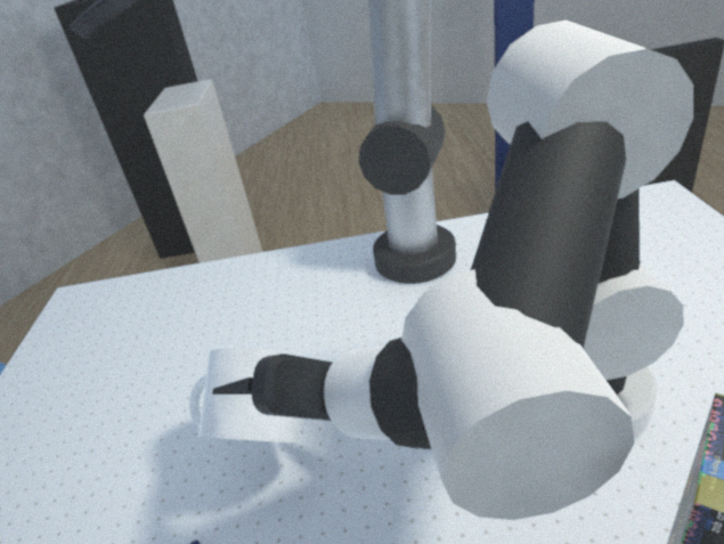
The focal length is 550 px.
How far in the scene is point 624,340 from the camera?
437mm

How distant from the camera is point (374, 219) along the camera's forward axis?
2475 millimetres

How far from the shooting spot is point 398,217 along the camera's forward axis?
2.360 feet

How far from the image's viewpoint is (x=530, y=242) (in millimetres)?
304

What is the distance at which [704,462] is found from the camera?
250 mm

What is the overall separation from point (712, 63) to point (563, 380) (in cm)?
160.8

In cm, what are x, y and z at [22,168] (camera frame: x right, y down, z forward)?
(-146.7, -44.7, 232.9)

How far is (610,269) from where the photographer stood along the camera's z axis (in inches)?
16.39

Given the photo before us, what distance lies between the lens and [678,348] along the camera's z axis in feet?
1.913

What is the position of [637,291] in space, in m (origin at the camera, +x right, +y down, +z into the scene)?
(0.204, 0.015, 0.411)

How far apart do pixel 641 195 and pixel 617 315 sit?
51.3 centimetres

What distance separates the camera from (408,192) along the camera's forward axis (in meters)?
0.678

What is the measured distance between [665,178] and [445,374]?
5.444ft

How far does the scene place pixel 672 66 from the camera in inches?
12.74

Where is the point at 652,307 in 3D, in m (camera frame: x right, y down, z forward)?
(0.220, 0.027, 0.422)

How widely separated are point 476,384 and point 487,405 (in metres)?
0.014
